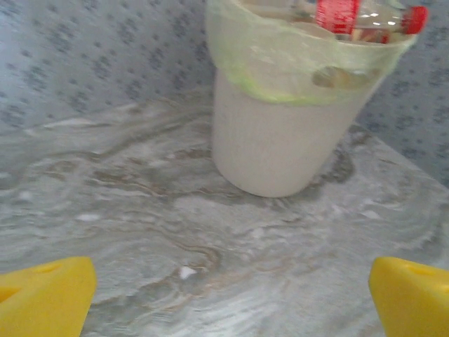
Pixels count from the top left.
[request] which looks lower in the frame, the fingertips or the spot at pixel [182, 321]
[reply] the spot at pixel [182, 321]
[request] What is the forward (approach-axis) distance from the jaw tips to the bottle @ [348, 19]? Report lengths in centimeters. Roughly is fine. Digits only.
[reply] 30
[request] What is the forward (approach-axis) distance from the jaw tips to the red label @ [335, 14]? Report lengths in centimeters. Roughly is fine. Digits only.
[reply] 30
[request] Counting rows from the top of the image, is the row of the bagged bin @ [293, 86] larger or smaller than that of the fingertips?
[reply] smaller
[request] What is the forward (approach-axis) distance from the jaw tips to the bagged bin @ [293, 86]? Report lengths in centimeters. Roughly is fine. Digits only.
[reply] 26
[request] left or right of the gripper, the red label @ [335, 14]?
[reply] right
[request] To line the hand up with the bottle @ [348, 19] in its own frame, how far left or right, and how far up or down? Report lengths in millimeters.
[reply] right 137, up 92
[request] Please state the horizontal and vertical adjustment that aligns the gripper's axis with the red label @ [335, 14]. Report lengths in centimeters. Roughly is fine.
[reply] right 12, up 10
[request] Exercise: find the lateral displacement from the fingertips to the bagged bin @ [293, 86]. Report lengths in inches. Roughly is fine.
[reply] right 3
